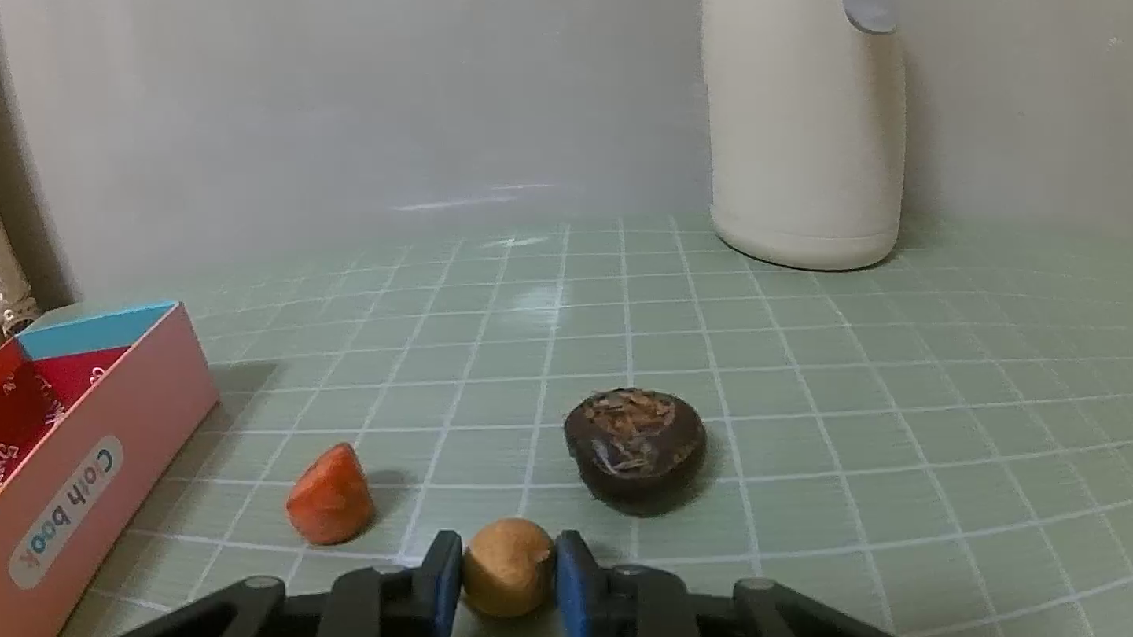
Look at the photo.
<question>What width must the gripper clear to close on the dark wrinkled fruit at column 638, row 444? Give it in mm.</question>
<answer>44 mm</answer>
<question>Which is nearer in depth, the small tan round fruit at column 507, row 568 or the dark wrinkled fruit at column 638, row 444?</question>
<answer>the small tan round fruit</answer>
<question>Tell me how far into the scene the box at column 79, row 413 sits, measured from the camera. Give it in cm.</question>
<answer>18.7 cm</answer>
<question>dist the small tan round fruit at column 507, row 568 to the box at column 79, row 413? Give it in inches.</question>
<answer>7.2 in</answer>
